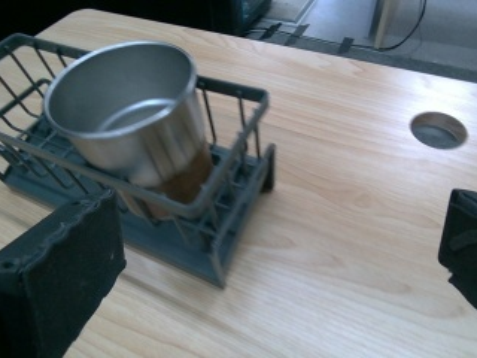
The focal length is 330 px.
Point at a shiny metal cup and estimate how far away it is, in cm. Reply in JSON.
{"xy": [119, 103], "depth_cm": 20.5}
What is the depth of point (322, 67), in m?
0.370
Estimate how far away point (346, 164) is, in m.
0.286
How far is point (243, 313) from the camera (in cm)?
21.8
